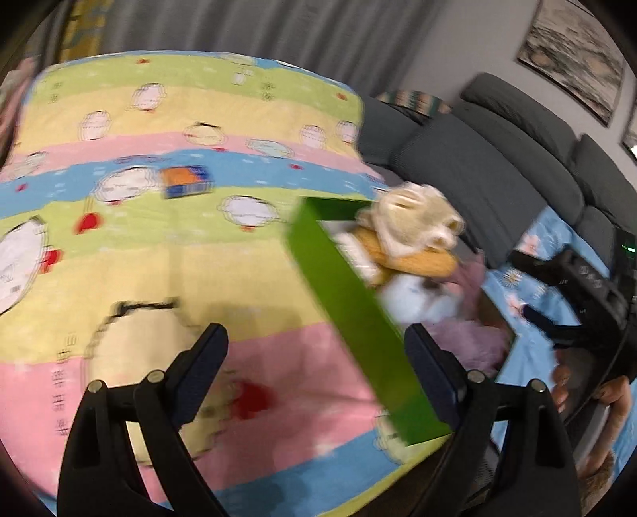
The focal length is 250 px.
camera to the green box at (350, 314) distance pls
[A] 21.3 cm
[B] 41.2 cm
A

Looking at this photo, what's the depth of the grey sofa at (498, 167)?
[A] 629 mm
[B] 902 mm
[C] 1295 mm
A

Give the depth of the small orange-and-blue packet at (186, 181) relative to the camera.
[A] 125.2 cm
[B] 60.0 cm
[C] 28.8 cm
C

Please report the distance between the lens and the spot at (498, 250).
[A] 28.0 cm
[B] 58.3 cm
B

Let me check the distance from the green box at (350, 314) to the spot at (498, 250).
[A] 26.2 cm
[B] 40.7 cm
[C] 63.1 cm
C

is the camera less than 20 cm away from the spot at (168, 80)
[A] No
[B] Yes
A

